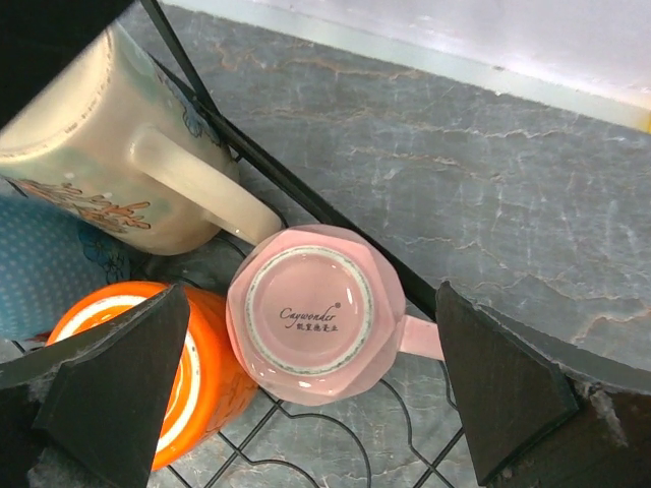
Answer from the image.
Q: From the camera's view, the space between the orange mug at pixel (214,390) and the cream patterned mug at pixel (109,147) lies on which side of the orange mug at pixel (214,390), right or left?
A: left
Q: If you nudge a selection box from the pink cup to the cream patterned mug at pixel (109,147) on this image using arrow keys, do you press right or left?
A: left
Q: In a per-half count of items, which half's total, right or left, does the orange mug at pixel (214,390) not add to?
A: right
